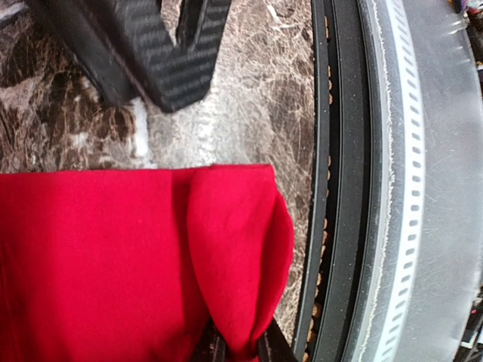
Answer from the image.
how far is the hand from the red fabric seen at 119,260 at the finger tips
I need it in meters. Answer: Approximately 0.050 m
